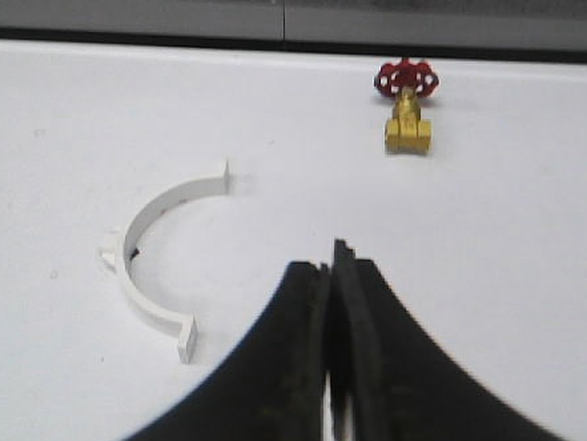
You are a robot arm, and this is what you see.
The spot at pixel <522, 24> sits 21.5 inches from the camera.
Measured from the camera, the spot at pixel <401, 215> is 18.4 inches away.
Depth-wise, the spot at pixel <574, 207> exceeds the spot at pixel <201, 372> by 2.7 inches.
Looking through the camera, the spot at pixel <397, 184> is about 19.1 inches away.
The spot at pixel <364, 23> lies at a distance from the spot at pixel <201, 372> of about 12.9 inches.
